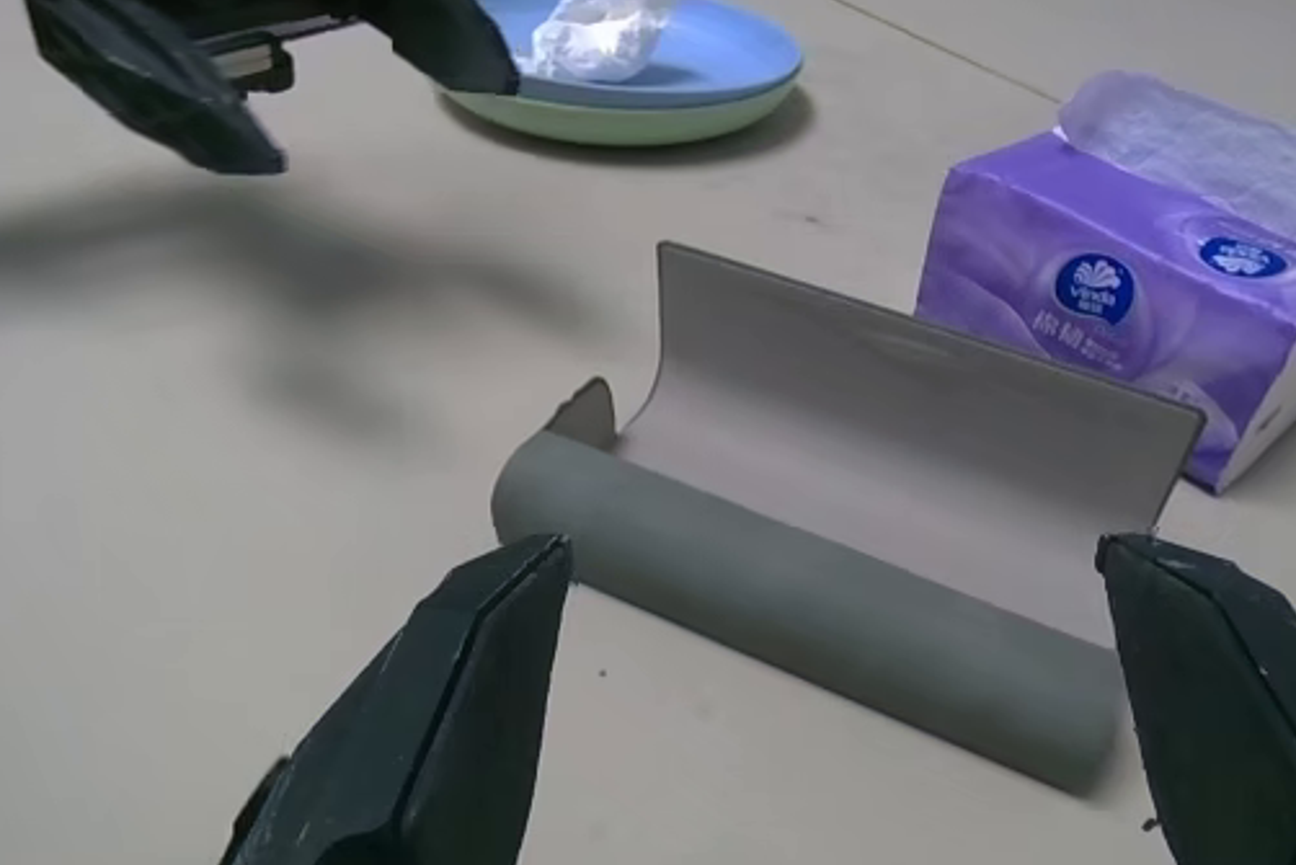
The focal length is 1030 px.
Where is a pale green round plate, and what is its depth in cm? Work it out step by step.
Position in the image: (584, 125)
Endpoints: (487, 120), (771, 112)
Span in the image = sqrt((771 - 487)^2 + (120 - 112)^2) = 284 px
Actual span ≈ 13.1 cm
Distance = focal length * actual span / span in the image = 1030 * 13.1 / 284 = 47.5 cm
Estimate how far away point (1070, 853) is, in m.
0.207
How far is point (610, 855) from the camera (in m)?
0.196
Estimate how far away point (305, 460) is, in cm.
27.6
